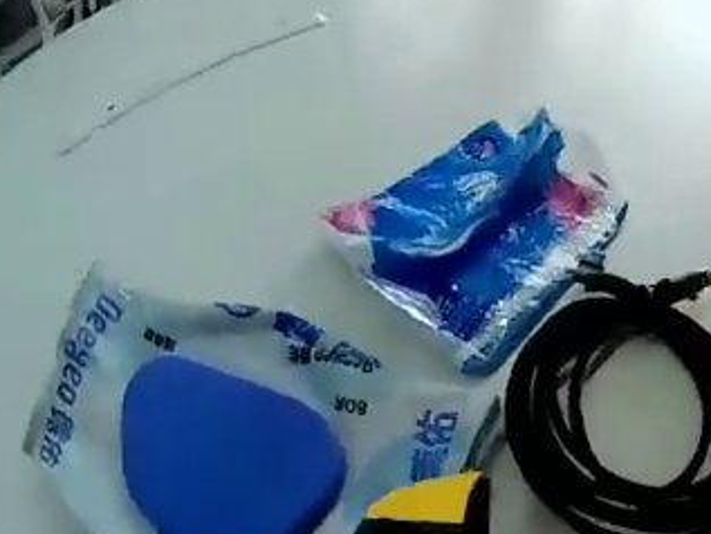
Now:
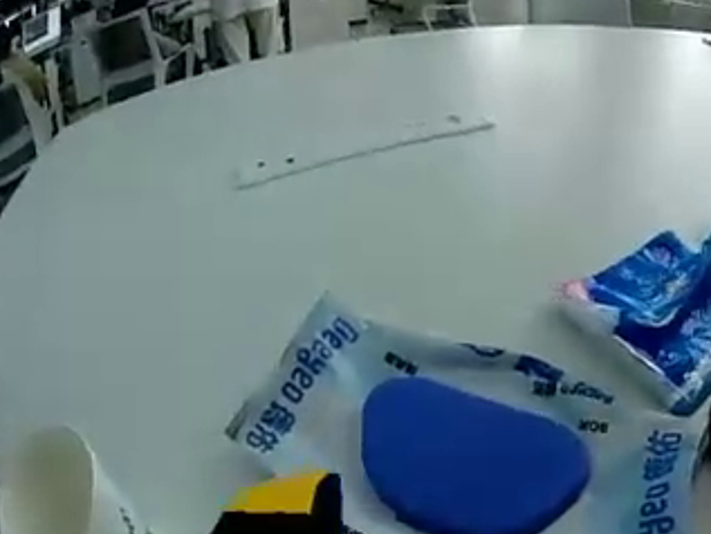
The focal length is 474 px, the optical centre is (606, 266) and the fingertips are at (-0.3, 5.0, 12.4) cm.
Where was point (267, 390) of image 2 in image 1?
[48, 393]
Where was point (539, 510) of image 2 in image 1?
[288, 523]
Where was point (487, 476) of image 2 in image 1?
[232, 481]
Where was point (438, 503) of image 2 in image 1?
[192, 518]
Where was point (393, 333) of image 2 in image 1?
[154, 302]
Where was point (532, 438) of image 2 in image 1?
[284, 426]
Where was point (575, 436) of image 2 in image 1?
[327, 421]
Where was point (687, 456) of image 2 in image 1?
[461, 448]
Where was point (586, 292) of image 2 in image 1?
[366, 216]
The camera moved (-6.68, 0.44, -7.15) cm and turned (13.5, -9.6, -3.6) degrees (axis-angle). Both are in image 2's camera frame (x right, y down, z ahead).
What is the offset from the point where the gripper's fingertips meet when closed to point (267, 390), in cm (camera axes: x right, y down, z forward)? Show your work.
Same point in image 1: (48, 393)
Lens distortion: too large to triangulate
Depth by eye ≈ 18.0 cm
Right of the camera ≈ -16.4 cm
Down from the camera ≈ 6.0 cm
Offset = (right, down, depth) - fingertips = (-16.4, 6.0, 18.0) - (-0.3, 5.0, 12.4) = (-16.1, 1.0, 5.6) cm
Would the fingertips close on that exact spot? no
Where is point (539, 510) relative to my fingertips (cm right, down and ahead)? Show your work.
Same point in image 1: (288, 523)
Lens distortion: too large to triangulate
Depth by eye ≈ 17.9 cm
Right of the camera ≈ -2.8 cm
Down from the camera ≈ 10.3 cm
Offset = (right, down, depth) - fingertips = (-2.8, 10.3, 17.9) - (-0.3, 5.0, 12.4) = (-2.5, 5.3, 5.5) cm
Would the fingertips close on that exact spot? no
